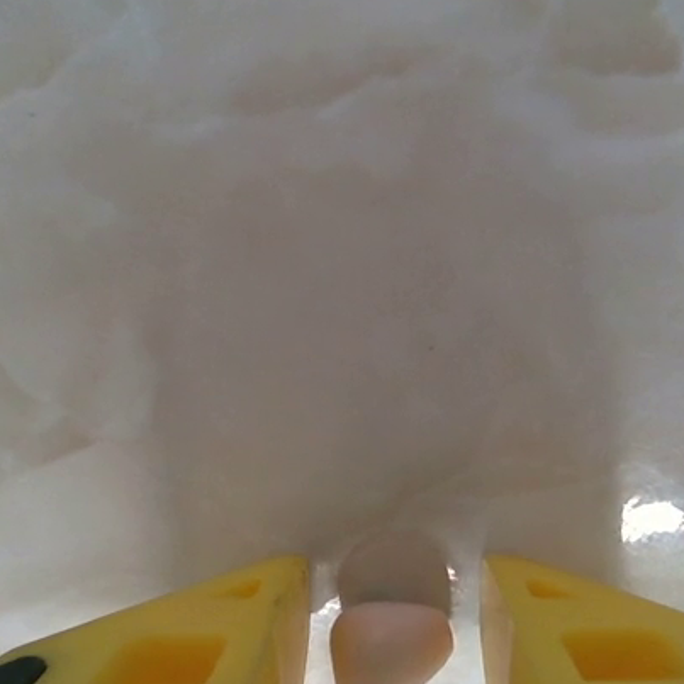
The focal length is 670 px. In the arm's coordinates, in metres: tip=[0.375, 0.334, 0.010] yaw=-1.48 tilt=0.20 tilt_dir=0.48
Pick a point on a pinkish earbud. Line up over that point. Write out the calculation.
Pinkish earbud: at (391, 639)
Going straight down, the gripper lands at: (395, 586)
Offset right in the image ≈ 0.000 m
Offset up in the image ≈ -0.003 m
Image right, in the arm's axes = (cos(yaw), sin(yaw)) = (cos(-1.48), sin(-1.48)) = (0.091, -0.996)
Image up, in the arm's axes = (-sin(yaw), cos(yaw)) = (0.996, 0.091)
Move = offset right × image right + offset up × image up = 0.000 × (0.091, -0.996) + (-0.003) × (0.996, 0.091) = (-0.003, 0.000) m
Target = tip + move = (0.375, 0.334) + (-0.003, 0.000) = (0.372, 0.334) m
Distance to move = √((-0.003)² + 0.000²) = 0.003 m
Lined up before moving (within 0.02 m)? 0.003 < 0.02, so yes
